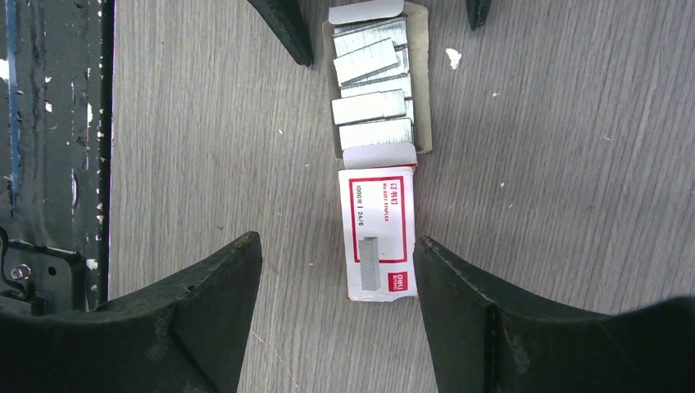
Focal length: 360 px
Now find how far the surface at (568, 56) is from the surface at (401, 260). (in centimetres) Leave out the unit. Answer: 12.4
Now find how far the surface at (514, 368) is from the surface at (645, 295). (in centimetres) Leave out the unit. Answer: 16.2
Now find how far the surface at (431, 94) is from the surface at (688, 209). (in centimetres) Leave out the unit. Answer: 13.1
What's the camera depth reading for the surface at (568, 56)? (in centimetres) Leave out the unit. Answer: 16.4
